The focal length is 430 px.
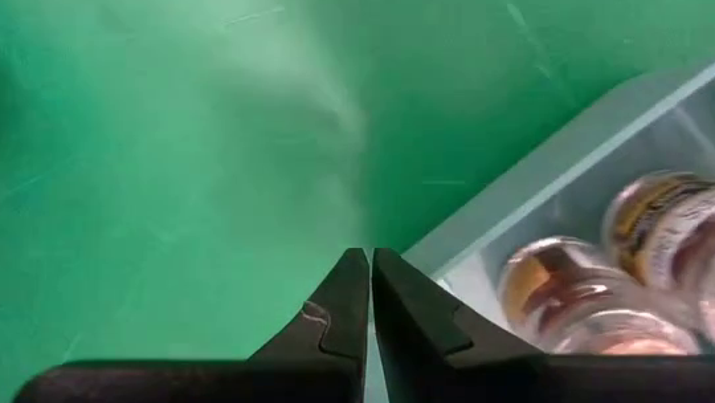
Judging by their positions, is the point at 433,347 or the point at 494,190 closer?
the point at 433,347

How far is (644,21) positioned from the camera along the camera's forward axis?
144 mm

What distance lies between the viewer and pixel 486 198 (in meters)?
0.152

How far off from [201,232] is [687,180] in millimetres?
172

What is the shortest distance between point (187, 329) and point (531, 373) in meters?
0.184

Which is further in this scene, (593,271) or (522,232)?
(522,232)

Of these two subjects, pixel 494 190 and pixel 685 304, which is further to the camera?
pixel 494 190

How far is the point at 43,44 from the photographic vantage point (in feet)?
0.535

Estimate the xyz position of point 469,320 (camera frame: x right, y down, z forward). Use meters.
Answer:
(0.018, 0.019, 0.070)

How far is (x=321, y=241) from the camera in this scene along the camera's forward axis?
0.174 metres

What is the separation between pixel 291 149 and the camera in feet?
0.543

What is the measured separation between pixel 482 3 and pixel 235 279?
0.142m

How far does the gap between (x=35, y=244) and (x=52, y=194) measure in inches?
1.09

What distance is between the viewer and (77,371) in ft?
0.112

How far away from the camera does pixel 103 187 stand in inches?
6.96

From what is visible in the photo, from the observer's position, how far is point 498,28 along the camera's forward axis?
0.486 feet

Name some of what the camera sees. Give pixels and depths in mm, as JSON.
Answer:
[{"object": "pale tray", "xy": [536, 191], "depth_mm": 122}]

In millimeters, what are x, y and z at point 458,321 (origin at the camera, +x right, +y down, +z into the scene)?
(16, 19, 69)
